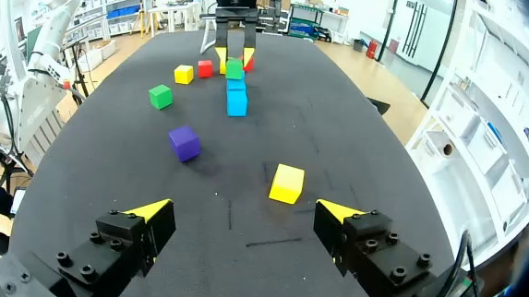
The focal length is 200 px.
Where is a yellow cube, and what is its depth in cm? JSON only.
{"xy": [287, 183], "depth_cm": 19.4}
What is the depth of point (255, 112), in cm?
33.1
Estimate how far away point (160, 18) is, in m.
3.08
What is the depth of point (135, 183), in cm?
20.3
